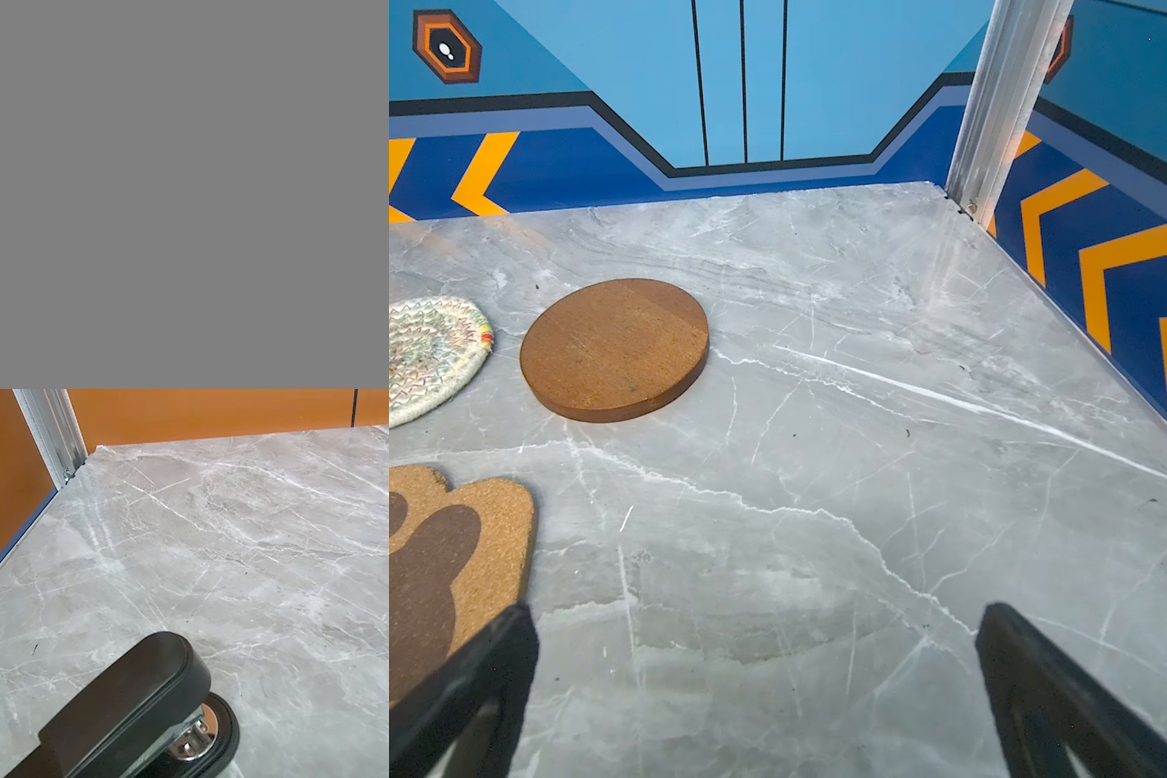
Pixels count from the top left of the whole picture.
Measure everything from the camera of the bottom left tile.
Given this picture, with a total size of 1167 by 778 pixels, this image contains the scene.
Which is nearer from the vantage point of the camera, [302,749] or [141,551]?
[302,749]

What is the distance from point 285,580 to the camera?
0.834ft

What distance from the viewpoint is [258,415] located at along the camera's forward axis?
43.3cm

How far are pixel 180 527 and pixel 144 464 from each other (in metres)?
0.128

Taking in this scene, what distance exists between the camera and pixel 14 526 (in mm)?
437

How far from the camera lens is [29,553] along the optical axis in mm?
332

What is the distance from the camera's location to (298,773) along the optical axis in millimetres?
166

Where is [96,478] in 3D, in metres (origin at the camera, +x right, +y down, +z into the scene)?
(-0.104, -0.102, 0.411)

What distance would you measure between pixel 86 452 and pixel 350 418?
32.1cm

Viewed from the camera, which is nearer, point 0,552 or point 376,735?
point 376,735

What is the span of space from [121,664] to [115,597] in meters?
0.130

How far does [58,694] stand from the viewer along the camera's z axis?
0.221 m

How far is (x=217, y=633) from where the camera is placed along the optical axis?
0.763 feet

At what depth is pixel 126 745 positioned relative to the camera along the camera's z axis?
13.4 cm

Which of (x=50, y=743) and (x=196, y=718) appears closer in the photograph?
(x=50, y=743)

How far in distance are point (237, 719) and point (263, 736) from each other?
0.015 meters

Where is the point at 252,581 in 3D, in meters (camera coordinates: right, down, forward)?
(0.038, 0.000, 0.258)

